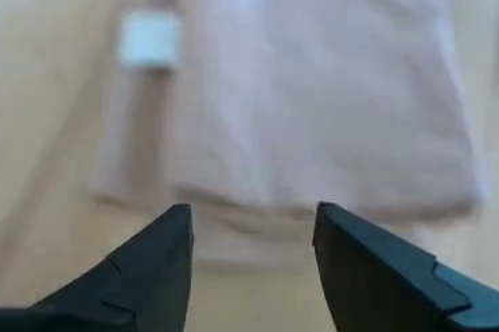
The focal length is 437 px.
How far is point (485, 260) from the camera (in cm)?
16.7
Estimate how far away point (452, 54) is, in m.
0.20
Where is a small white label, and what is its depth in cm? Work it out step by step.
Pixel: (151, 41)
Edge pixels: (120, 39), (179, 41)
Size in the image = √((179 - 120)² + (41 - 39)²) = 59 px
True size ≈ 2.5 cm
Distance = focal length × true size / size in the image = 437 × 2.5 / 59 = 18.5 cm
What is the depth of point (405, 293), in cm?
6.3
